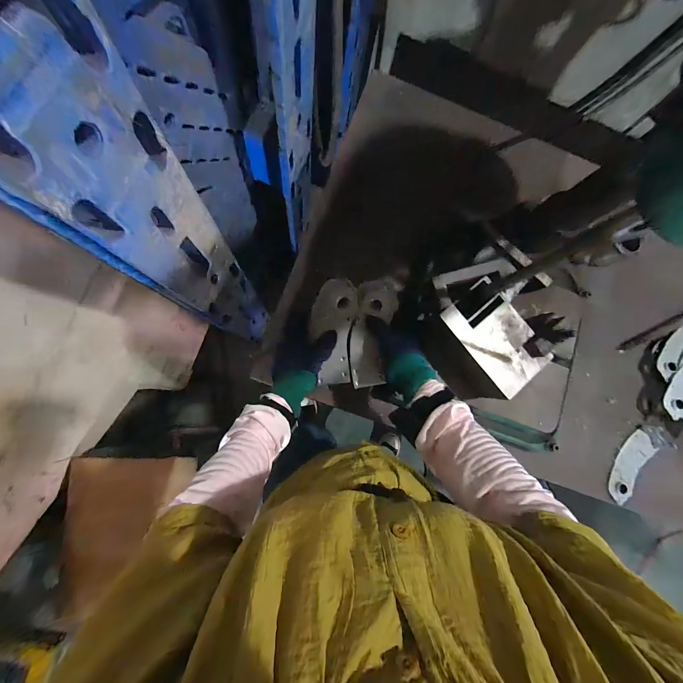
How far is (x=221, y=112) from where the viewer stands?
60.0cm

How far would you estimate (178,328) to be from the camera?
926 millimetres

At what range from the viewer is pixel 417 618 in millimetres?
173

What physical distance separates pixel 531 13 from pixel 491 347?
3.617 ft

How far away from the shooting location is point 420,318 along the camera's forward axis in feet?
1.972

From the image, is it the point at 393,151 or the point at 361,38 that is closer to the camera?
the point at 393,151

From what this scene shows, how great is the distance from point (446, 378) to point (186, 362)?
921mm

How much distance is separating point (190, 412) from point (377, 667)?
1.221m

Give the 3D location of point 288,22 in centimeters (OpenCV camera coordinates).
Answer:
(-8.4, -50.8, 46.9)

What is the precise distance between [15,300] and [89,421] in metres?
0.337

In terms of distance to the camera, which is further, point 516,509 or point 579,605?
point 516,509

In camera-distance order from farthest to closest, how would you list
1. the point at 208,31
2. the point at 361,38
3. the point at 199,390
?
the point at 199,390 → the point at 361,38 → the point at 208,31

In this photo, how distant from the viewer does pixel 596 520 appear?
142.4 centimetres

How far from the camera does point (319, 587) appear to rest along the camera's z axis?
189 millimetres

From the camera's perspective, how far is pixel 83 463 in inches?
24.81

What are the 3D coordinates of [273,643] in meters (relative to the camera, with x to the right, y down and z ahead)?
(-0.039, 0.172, 0.168)

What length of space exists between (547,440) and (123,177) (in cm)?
79.0

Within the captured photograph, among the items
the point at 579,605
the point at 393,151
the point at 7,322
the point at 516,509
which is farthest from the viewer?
the point at 393,151

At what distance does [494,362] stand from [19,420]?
81.2cm

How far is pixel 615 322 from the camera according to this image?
706mm

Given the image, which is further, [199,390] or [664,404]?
[199,390]

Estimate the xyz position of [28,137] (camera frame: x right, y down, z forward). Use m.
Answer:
(-0.232, -0.151, 0.218)

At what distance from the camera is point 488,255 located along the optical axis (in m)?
0.568
